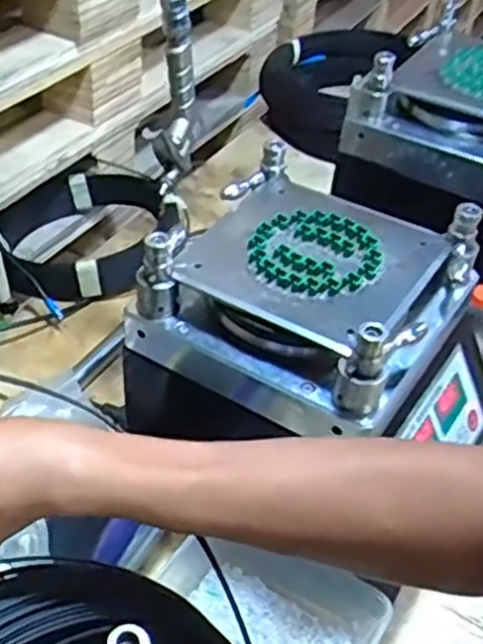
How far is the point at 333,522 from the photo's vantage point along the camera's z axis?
0.349 meters

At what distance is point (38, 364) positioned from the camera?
887mm

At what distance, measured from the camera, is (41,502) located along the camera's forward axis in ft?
0.988

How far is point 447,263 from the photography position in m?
0.624

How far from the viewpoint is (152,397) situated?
2.145ft

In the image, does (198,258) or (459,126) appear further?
(459,126)

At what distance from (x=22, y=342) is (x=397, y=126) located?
1.607ft

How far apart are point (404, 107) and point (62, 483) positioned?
2.143ft

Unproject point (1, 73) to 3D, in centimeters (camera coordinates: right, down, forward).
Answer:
(-29.4, -30.1, 92.2)

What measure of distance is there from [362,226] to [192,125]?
0.183 metres

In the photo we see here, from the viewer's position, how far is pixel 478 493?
0.364m

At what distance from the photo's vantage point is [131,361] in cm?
63.1

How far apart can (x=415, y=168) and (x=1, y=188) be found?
504mm

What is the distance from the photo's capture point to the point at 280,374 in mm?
558

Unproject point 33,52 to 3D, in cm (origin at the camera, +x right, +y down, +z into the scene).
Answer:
(-26.6, -33.9, 96.4)

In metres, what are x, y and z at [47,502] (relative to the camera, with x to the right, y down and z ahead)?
(-0.081, 0.076, 0.302)

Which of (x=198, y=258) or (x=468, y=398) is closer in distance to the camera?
(x=198, y=258)

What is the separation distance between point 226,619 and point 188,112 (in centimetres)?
44.5

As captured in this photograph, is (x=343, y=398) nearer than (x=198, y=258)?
Yes

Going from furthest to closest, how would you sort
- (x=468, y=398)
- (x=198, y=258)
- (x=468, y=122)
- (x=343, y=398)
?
(x=468, y=122)
(x=468, y=398)
(x=198, y=258)
(x=343, y=398)

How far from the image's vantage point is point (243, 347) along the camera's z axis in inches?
22.68

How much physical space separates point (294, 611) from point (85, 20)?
769 mm

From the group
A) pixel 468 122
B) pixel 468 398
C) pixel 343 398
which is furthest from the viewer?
pixel 468 122
